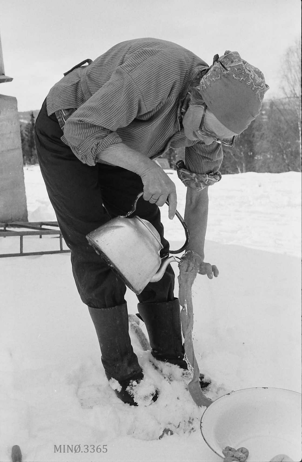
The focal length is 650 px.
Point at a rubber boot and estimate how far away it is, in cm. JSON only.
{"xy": [117, 349], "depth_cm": 235.5}
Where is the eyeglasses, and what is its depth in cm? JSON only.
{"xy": [212, 134], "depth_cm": 206.4}
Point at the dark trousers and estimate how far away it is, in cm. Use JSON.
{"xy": [92, 211], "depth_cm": 223.4}
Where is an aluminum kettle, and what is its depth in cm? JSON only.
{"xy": [134, 248], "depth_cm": 206.0}
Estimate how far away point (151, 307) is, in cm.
249.1
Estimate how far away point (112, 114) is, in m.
1.947
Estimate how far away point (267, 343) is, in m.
2.834
